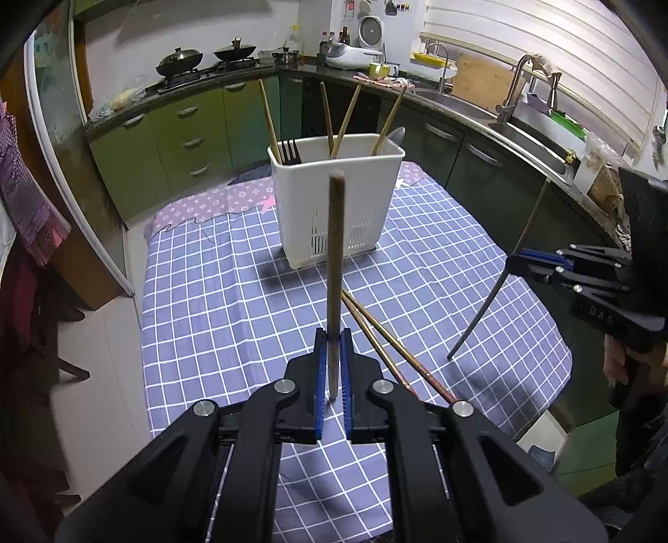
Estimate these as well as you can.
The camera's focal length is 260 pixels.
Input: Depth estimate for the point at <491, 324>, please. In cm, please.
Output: 31.6 cm
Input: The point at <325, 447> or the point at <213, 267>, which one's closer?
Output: the point at <325, 447>
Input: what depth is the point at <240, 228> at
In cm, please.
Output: 39.7 cm
